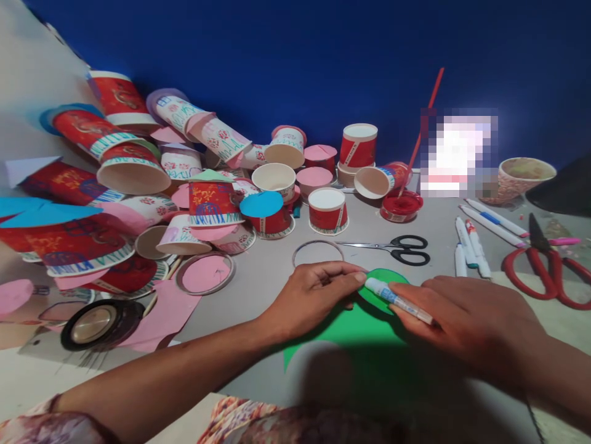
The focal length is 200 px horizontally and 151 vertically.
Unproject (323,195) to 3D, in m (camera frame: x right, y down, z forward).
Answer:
(0.041, -0.051, 0.284)

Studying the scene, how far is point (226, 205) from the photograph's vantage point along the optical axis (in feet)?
0.944

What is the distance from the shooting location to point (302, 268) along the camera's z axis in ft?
0.709

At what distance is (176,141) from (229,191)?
0.586 ft

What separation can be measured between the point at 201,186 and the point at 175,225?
0.100 meters

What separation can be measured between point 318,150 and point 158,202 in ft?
0.916

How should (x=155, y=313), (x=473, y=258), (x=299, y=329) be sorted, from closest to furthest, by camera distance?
(x=299, y=329)
(x=473, y=258)
(x=155, y=313)

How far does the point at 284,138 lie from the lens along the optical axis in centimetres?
32.7

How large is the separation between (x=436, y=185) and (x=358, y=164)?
0.157 m

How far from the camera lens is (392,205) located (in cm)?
31.6

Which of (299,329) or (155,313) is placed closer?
(299,329)

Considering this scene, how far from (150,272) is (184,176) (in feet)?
0.653

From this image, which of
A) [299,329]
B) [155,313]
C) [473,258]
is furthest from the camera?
[155,313]

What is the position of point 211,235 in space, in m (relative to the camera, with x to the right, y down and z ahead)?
(-0.112, 0.025, 0.288)

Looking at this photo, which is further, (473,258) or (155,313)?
(155,313)

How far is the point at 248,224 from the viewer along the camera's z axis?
13.31 inches

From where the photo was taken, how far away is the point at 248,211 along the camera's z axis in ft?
0.960

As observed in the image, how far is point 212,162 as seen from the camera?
0.422 m

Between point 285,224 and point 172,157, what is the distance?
23.0cm

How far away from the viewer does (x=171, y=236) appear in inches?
12.07

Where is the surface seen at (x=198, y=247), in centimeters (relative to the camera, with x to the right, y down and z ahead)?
(-15.4, 5.5, 34.2)

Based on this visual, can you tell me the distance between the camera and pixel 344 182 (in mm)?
388
